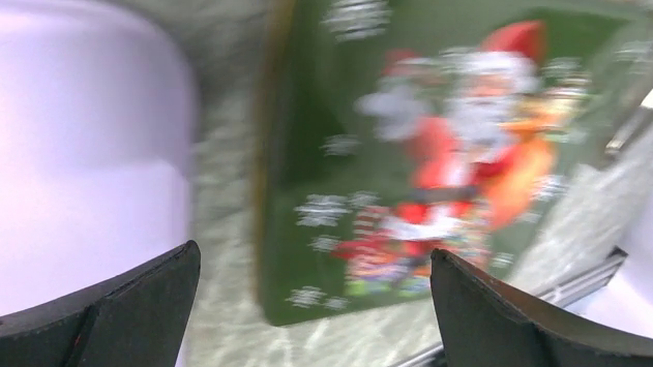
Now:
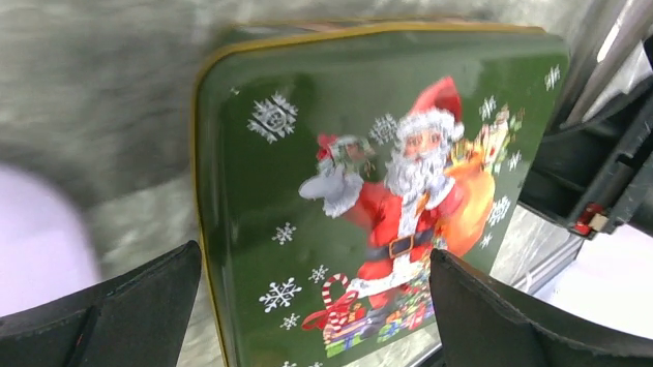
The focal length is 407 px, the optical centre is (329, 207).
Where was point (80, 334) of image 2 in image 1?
on the gripper
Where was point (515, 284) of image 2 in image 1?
[542, 295]
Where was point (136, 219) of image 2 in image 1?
[230, 115]
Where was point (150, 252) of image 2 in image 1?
[234, 154]
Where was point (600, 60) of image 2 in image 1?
out of view
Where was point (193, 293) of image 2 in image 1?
on the gripper
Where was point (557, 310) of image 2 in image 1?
on the gripper
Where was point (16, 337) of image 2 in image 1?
on the gripper
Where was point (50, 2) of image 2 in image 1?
out of view
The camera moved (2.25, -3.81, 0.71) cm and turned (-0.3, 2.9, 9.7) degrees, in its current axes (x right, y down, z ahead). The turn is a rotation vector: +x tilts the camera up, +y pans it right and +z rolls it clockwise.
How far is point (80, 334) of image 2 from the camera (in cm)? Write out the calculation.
In image 1: it moves with the camera, so can't triangulate
Estimated depth ~ 7.8 cm
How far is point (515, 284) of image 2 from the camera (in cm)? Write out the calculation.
In image 1: (542, 295)
Lens distortion: small
With the camera's turn undone = (542, 295) rotated by (0.3, -2.9, -9.7) degrees = (527, 256)
Shift in y = 256 - 284 = -28 px
Pixels from centre = 256 - 207 = 49 px
Depth = (focal length * move down - pixels from centre * move ahead) / shift = (407 * (-3.81) - 49 * 0.71) / (-28) = (-1550.67 - 34.79) / (-28) = -1585.46 / (-28) = 56.6 cm
